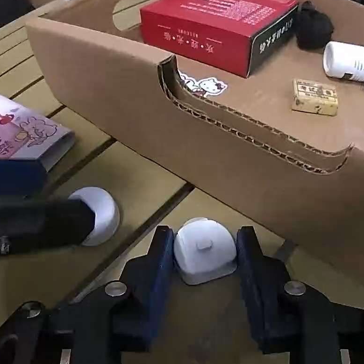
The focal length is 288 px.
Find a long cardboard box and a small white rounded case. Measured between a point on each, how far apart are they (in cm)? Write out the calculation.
Long cardboard box: pixel (303, 180), depth: about 9.1 cm
Small white rounded case: pixel (204, 251), depth: about 11.1 cm
Gap in the image plane: about 4.4 cm
Depth gap = 11.1 - 9.1 = 2.0 cm
Total distance = sqrt(gap in the image plane^2 + depth gap^2) = sqrt(4.4^2 + 2.0^2) = 4.8 cm
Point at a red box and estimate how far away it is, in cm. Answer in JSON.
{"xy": [217, 23], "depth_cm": 18.3}
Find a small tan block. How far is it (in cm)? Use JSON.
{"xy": [316, 97], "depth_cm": 17.5}
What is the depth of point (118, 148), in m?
0.162
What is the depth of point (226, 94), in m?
0.189
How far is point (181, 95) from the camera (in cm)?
10.2
